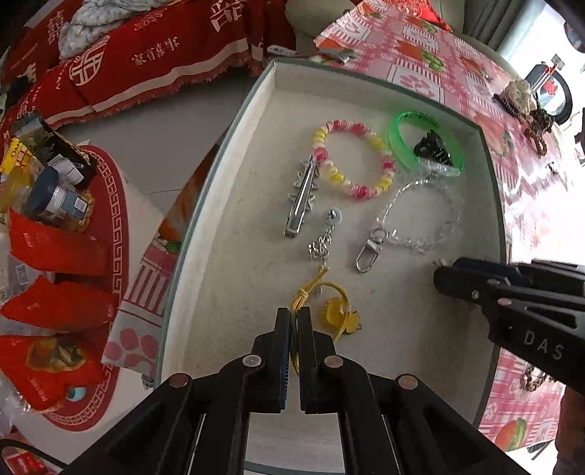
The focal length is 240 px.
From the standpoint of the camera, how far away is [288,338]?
9.3 centimetres

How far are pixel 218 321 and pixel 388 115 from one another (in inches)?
8.65

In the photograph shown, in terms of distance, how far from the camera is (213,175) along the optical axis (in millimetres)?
130

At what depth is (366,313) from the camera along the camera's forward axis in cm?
13.7

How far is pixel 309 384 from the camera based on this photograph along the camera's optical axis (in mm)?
69

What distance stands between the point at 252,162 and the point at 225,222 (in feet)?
0.16

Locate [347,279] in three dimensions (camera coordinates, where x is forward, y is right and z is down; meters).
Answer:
(0.143, 0.034, 0.026)

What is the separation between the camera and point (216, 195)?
139 millimetres

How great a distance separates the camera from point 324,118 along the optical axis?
0.18 meters

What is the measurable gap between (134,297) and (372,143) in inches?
7.92

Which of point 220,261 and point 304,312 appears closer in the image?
point 304,312

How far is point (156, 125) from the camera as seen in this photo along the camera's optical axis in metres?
0.85

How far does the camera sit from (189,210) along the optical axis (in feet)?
0.47

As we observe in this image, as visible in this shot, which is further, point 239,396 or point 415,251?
point 415,251

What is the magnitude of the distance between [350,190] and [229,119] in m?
0.87

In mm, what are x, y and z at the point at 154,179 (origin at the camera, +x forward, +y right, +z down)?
(780, -527, -231)

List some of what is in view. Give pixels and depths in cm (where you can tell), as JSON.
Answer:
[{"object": "silver hair clip", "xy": [303, 198], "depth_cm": 15.2}, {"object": "translucent green bangle", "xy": [408, 117]}, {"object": "clear bead chain", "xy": [419, 240]}, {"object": "shallow white tray", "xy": [231, 175], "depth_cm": 15.5}, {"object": "thin yellow cord bracelet", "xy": [330, 297]}, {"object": "small silver charm", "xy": [323, 244], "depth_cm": 14.8}]

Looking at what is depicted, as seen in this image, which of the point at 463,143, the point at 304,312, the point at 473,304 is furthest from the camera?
the point at 463,143
